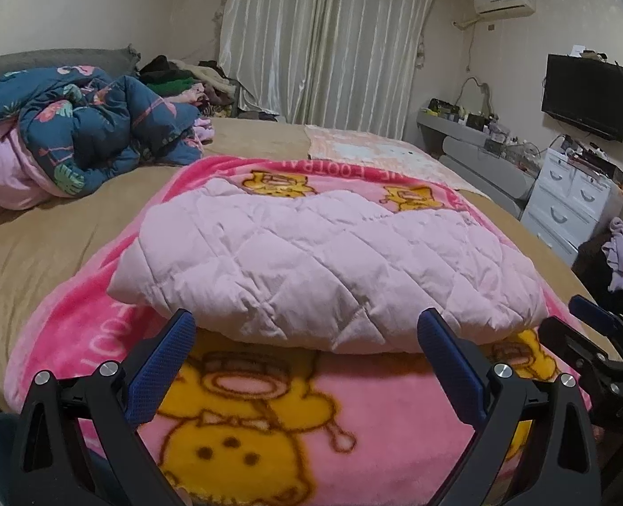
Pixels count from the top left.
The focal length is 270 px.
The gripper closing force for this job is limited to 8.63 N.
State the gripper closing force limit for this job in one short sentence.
The gripper closing force limit is 8.63 N.
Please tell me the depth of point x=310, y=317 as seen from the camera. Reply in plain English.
Point x=310, y=317 sits 25 centimetres from the camera.
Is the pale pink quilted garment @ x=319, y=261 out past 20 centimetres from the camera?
Yes.
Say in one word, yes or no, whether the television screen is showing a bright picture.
No
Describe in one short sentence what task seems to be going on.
Grippers seem to be folding or handling a pale pink quilted item on a bed.
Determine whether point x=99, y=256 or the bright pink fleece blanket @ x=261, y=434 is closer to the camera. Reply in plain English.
Looking at point x=99, y=256 and the bright pink fleece blanket @ x=261, y=434, what sits nearer the lens is the bright pink fleece blanket @ x=261, y=434.
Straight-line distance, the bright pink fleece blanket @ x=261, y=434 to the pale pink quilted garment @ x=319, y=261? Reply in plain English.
Measured in 3D, the distance from the bright pink fleece blanket @ x=261, y=434 to the pale pink quilted garment @ x=319, y=261 is 18 centimetres.
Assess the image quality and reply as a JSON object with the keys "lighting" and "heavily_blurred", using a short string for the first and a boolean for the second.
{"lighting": "soft indoor light", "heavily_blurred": false}
